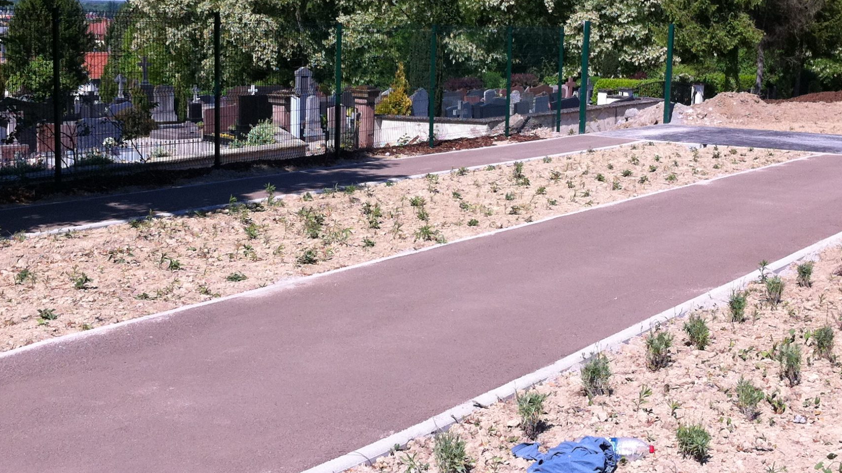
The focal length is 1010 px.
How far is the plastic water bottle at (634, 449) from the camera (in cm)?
561.7
